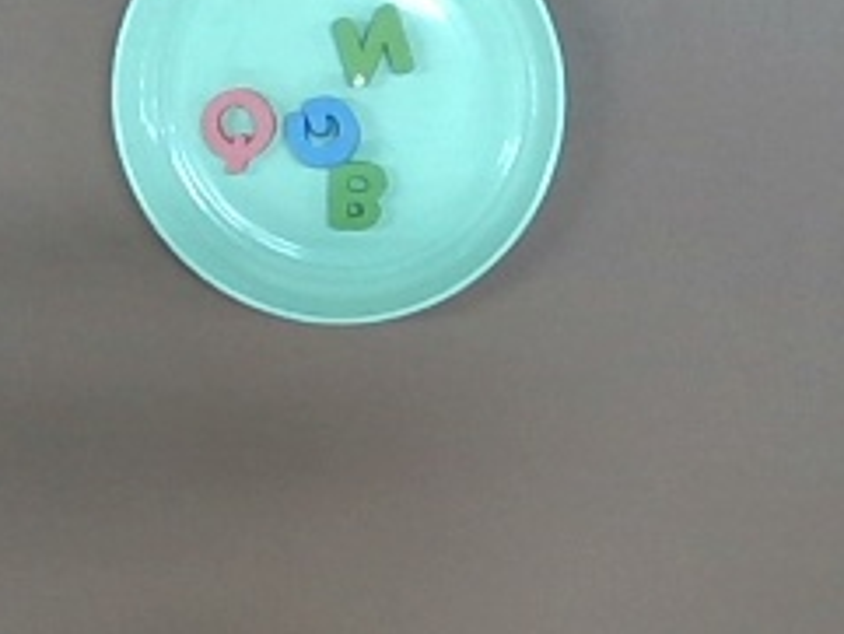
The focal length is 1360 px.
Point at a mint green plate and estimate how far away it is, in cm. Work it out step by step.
Position in the image: (334, 57)
Edges: (113, 98), (562, 98)
Span in pixels = 562 - 113 = 449 px
True span: about 19.7 cm
Depth = focal length * true span / span in pixels = 1360 * 19.7 / 449 = 59.7 cm
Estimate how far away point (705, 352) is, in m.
0.63
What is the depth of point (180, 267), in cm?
63.2
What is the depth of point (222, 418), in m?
0.64
